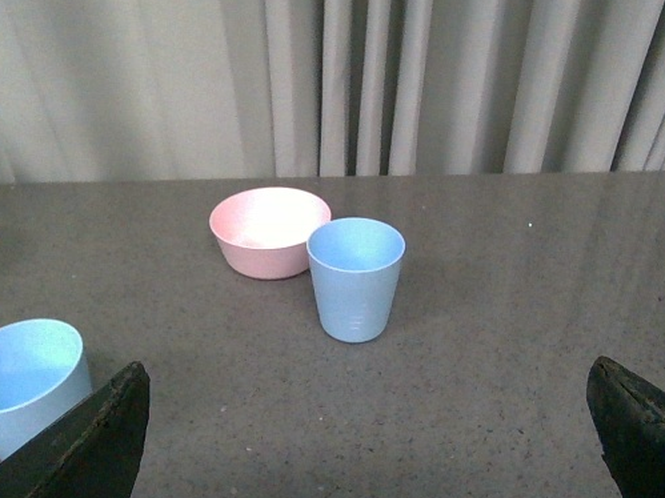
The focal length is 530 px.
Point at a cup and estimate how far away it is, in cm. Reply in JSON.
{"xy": [353, 252], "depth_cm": 45.6}
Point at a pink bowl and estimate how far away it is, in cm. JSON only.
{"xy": [261, 228], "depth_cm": 57.6}
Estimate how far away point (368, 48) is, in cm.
61.0
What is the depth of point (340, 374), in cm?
40.9
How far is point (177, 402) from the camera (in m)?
0.387
